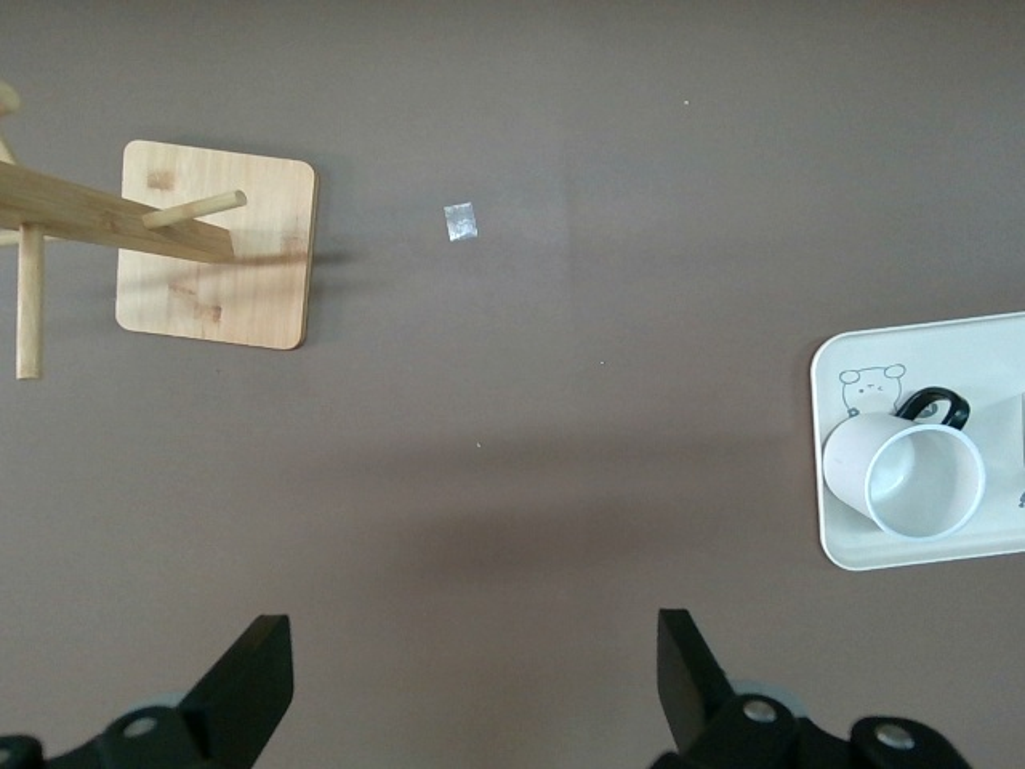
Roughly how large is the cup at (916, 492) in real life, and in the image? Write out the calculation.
True size ~ 10.5 cm
Edge pixels: (885, 414), (935, 539)
Size in the image = sqrt((935 - 885)**2 + (539 - 414)**2) = 135 px
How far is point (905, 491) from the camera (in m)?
0.546
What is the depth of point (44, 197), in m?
0.314
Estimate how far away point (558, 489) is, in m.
0.562
